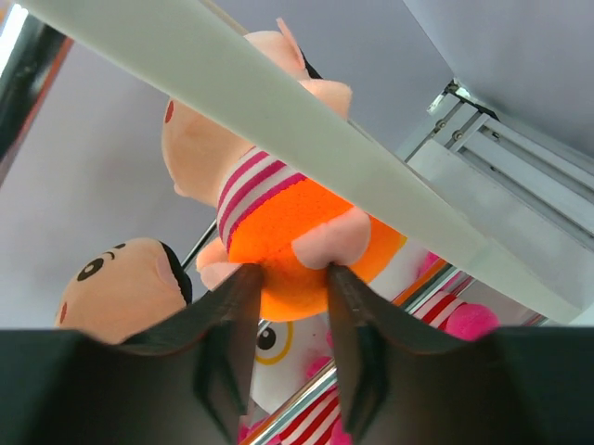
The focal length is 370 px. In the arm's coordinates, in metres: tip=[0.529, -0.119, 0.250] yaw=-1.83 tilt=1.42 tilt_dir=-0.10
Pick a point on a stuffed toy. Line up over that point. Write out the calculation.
Stuffed toy: pixel (133, 286)
Where the gripper would land: (287, 267)
Error right in the picture ≈ -0.134 m
Error up in the picture ≈ 0.018 m, ignoring height (the point only appears below the landing spot because of the viewpoint)
Picture right, in the arm's axes = (cos(yaw), sin(yaw)) = (cos(-1.83), sin(-1.83)) = (-0.256, -0.967)
Picture up, in the arm's axes = (-sin(yaw), cos(yaw)) = (0.967, -0.256)
Move = error right × picture right + error up × picture up = -0.134 × (-0.256, -0.967) + 0.018 × (0.967, -0.256) = (0.052, 0.125) m
New position = tip + move = (0.529, -0.119) + (0.052, 0.125) = (0.581, 0.006) m
Length of the move = √(0.052² + 0.125²) = 0.135 m
Lined up already (within 0.02 m)? 0.135 ≥ 0.02, so no
